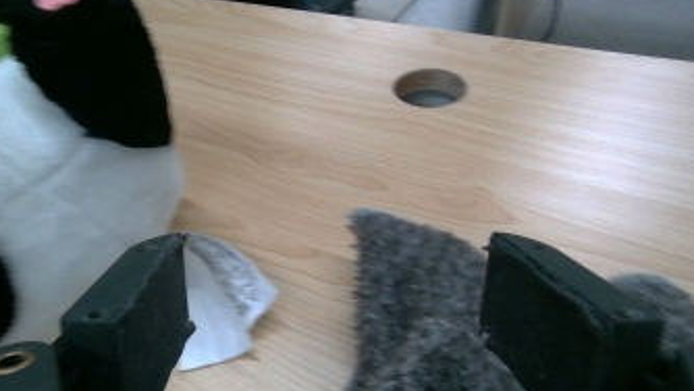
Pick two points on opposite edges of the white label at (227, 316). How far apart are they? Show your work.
True size: about 5.1 cm
Opposite edges: (225, 361), (232, 247)
Apparent size = sqrt((232 - 225)^2 + (361 - 247)^2) = 114 px
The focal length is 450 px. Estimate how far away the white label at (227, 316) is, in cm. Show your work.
Distance from the camera = focal length * true size / apparent size = 450 * 5.1 / 114 = 20.1 cm
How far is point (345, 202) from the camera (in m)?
0.25
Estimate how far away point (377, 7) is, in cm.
186.8
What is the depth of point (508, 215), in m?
0.23
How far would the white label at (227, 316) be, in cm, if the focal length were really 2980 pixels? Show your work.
Distance from the camera = focal length * true size / apparent size = 2980 * 5.1 / 114 = 133.3 cm
